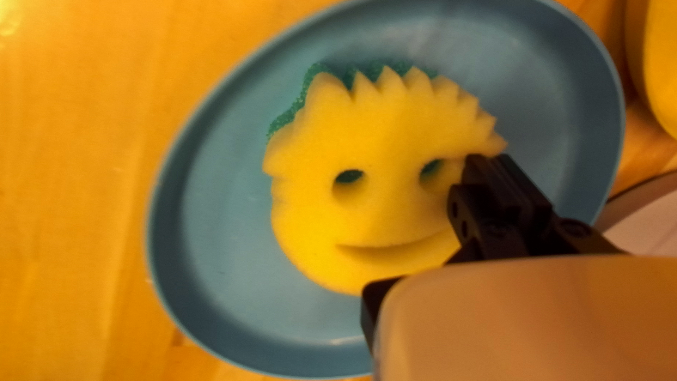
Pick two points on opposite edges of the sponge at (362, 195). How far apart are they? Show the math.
Real size ≈ 10.1 cm
Edges: (322, 286), (420, 69)
Size in the image = √((420 − 322)² + (286 − 69)²) = 238 px
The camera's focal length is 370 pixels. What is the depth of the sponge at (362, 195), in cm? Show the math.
Distance = focal length × real size ÷ size in the image = 370 × 10.1 ÷ 238 = 15.7 cm
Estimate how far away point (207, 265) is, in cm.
20.2
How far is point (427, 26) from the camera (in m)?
0.159
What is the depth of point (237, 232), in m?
0.196
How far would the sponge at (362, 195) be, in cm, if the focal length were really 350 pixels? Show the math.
Distance = focal length × real size ÷ size in the image = 350 × 10.1 ÷ 238 = 14.9 cm
